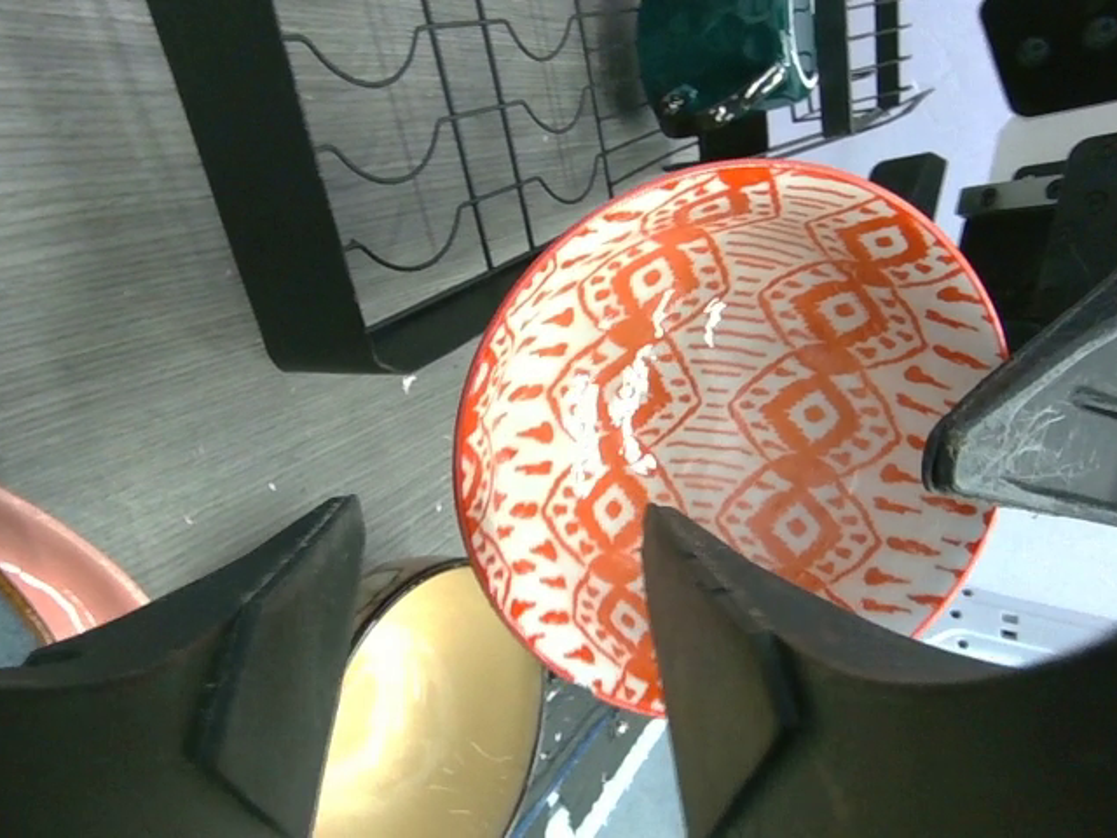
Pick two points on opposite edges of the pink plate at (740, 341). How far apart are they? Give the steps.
Actual size ≈ 11.6 cm
Edges: (457, 511), (1000, 336)
Size in pixels = √((1000 - 457)² + (511 - 336)²) = 571 px
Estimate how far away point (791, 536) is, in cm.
17.9
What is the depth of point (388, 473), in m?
0.33
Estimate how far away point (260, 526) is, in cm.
27.4
